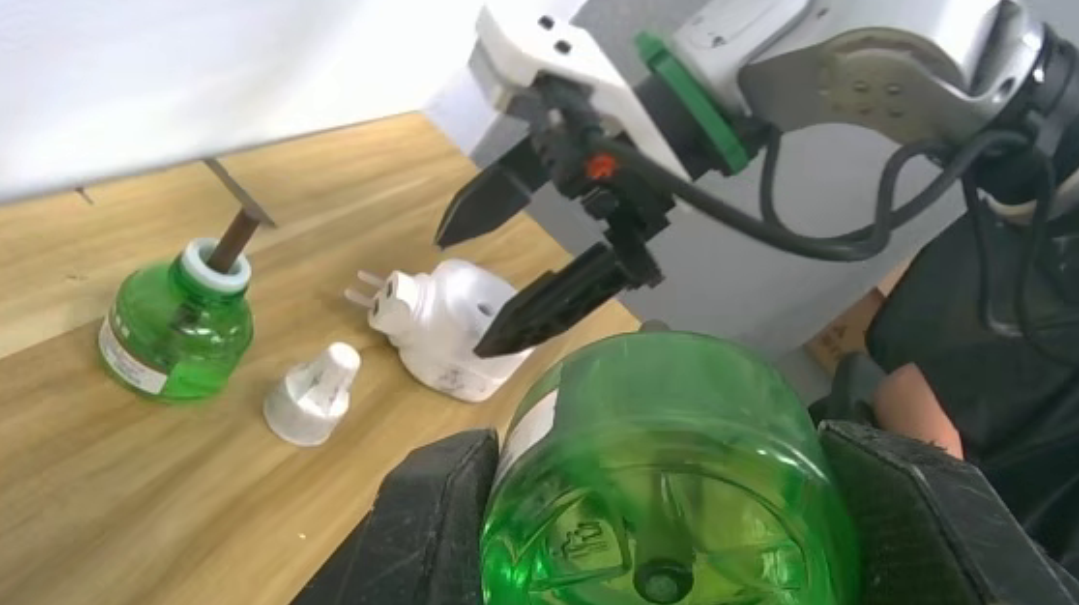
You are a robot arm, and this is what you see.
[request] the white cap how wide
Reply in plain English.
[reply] A gripper closing on the white cap needs an opening of about 2.5 centimetres.
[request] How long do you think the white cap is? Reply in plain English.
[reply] Based on the photo, the length of the white cap is estimated at 4.2 centimetres.
